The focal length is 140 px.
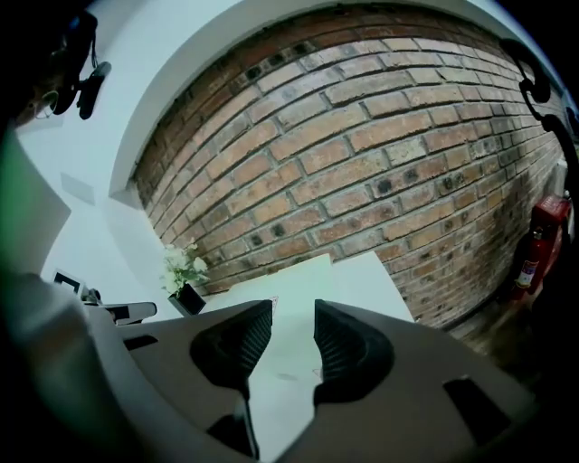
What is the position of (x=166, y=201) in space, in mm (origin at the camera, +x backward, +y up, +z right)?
(-431, 121, -499)

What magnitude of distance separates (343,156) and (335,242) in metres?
0.216

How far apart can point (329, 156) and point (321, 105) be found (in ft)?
0.418

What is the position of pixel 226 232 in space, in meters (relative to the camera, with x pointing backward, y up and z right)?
(-0.417, -0.005, -0.209)

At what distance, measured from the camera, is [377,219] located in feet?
1.029

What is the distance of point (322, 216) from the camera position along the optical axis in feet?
1.116

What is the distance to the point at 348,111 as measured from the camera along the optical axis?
0.239 metres

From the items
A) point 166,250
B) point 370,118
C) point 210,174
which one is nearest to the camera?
point 370,118

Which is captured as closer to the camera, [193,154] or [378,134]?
[378,134]

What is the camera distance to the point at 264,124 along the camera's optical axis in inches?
11.18

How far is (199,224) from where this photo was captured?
0.431 m

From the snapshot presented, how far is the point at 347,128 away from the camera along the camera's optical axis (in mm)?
256

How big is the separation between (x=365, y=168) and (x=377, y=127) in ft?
0.349

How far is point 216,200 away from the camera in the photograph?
0.382 m

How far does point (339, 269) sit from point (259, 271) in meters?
0.262

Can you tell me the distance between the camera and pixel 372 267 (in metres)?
0.296

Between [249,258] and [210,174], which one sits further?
[249,258]

